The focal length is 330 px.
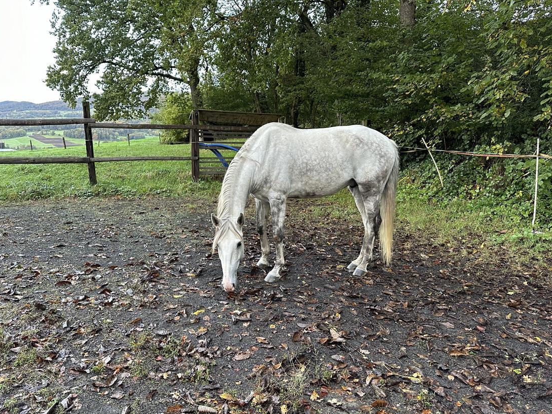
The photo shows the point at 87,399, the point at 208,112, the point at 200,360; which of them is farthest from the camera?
the point at 208,112

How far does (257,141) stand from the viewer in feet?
13.0

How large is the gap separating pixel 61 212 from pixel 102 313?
4297mm

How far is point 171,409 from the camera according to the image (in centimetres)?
206

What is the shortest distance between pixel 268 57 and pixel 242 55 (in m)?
1.28

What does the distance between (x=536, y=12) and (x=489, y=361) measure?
6134 millimetres

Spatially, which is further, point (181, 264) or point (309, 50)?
point (309, 50)

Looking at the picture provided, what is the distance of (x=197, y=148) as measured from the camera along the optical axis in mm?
9275

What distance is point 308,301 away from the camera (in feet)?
11.4

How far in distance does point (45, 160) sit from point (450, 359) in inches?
358

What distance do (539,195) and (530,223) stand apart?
0.65m

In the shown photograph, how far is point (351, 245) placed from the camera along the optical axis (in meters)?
5.26

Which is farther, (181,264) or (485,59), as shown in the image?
(485,59)

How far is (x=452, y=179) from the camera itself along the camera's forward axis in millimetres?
7466

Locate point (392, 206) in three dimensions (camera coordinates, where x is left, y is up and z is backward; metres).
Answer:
(-1.53, 0.00, -4.38)

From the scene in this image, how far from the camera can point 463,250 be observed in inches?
197

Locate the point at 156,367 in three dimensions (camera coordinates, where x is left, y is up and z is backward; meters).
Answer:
(0.89, -1.20, -2.44)

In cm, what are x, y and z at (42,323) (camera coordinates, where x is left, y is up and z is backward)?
(210, -105, -291)

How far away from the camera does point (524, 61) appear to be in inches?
213

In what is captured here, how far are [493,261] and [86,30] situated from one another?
18.7m

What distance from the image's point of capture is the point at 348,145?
416cm

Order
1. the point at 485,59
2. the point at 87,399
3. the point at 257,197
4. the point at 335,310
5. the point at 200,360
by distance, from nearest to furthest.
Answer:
the point at 87,399, the point at 200,360, the point at 335,310, the point at 257,197, the point at 485,59

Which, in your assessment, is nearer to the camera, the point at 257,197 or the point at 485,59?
the point at 257,197
